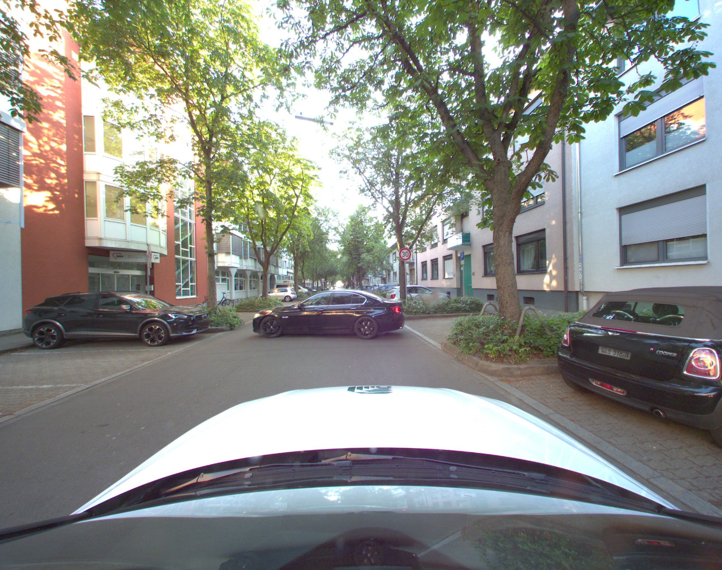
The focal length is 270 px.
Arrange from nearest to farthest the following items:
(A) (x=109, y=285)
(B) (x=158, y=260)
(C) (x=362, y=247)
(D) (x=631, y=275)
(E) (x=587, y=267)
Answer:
1. (D) (x=631, y=275)
2. (E) (x=587, y=267)
3. (B) (x=158, y=260)
4. (A) (x=109, y=285)
5. (C) (x=362, y=247)

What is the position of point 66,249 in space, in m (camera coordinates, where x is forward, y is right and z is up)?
(10.95, -12.14, 1.35)

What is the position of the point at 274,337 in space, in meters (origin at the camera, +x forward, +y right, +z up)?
(8.22, -2.80, -1.63)

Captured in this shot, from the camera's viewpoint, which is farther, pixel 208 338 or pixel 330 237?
pixel 330 237

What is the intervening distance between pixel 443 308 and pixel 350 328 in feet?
20.8

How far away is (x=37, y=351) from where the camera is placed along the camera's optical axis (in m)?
7.08

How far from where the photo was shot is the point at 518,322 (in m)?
5.05

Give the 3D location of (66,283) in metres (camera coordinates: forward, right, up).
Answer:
(10.92, -12.08, -0.01)

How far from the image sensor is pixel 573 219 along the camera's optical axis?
33.9ft

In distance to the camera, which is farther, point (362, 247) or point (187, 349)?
point (362, 247)

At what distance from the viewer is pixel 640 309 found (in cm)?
304

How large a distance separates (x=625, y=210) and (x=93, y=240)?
805 inches

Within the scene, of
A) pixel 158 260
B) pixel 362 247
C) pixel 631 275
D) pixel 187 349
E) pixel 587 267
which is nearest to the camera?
pixel 187 349

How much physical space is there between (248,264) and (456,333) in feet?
88.5

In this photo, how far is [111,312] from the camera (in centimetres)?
752

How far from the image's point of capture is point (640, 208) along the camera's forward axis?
26.7ft

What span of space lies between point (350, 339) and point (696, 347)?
6.30m

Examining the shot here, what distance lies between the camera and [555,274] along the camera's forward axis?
11333mm

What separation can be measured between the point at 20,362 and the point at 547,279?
16.8 metres

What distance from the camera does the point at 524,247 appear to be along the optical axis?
1400 cm

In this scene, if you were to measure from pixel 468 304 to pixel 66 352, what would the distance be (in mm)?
13867

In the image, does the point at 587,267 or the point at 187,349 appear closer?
the point at 187,349

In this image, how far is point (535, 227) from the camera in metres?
12.4
